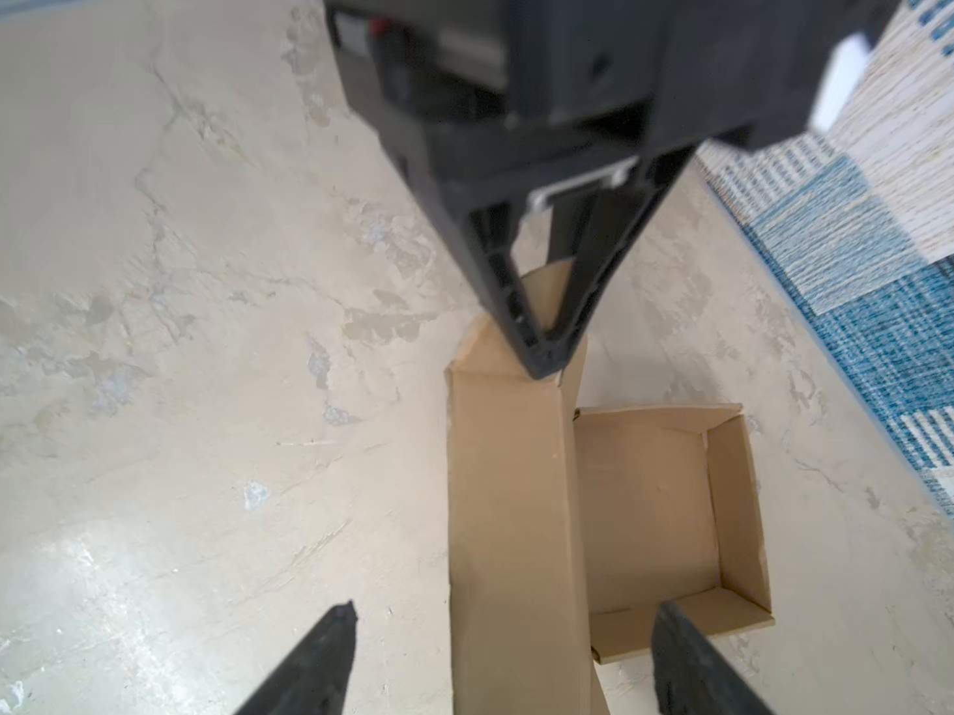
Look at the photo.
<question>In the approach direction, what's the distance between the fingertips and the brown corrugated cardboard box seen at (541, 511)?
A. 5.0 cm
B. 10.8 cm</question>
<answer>A. 5.0 cm</answer>
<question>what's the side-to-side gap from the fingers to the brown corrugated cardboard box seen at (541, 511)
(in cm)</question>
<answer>1.4 cm to the right.</answer>
